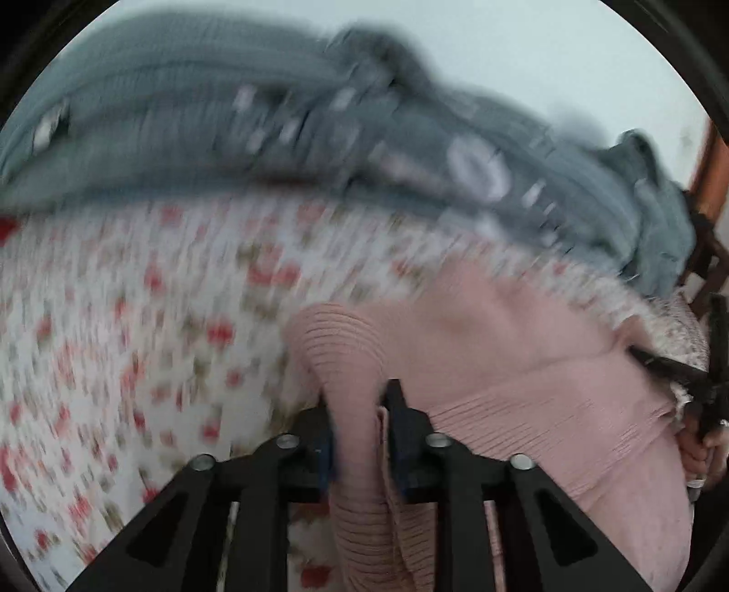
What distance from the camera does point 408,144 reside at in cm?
24.1

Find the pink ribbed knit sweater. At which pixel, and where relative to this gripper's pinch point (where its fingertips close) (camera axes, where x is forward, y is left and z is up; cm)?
(525, 365), offset (4.6, -12.0, -0.1)

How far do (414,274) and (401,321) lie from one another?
0.07m

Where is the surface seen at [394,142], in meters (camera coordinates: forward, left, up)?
(0.238, -0.035, 0.172)

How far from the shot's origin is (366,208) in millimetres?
295

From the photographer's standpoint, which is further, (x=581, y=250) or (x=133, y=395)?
(x=581, y=250)

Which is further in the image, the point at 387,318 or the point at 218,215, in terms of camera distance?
the point at 218,215

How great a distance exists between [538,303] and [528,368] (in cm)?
9.2

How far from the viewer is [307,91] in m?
0.22

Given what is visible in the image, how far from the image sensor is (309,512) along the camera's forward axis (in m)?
0.10

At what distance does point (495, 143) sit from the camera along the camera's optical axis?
270mm

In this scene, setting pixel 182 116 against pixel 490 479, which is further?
pixel 182 116

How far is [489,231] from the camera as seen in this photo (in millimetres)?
314

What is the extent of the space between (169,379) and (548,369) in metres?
0.24

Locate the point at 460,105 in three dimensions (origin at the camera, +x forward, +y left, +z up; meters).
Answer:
(0.266, -0.128, 0.269)

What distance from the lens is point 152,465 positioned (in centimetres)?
9.1

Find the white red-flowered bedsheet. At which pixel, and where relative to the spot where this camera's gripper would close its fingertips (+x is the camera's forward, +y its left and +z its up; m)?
(137, 319), offset (0.013, 0.147, 0.033)

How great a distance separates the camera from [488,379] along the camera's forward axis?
0.16 metres

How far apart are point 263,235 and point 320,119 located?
0.415 ft
